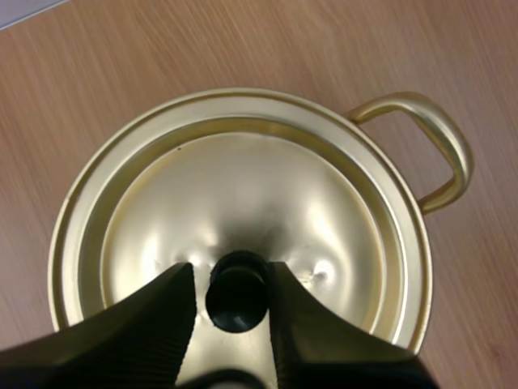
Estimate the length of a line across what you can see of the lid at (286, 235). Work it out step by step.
Physical size ~ 16.9 cm
Endpoints: (54, 235), (426, 235)
Size in the image = 426 - 54 = 372 px
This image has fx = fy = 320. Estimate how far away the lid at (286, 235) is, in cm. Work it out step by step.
Depth = focal length * physical size / size in the image = 320 * 16.9 / 372 = 14.5 cm
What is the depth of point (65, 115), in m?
0.210
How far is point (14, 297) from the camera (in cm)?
21.8
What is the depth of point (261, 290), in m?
0.110
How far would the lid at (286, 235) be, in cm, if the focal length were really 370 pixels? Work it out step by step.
Depth = focal length * physical size / size in the image = 370 * 16.9 / 372 = 16.8 cm
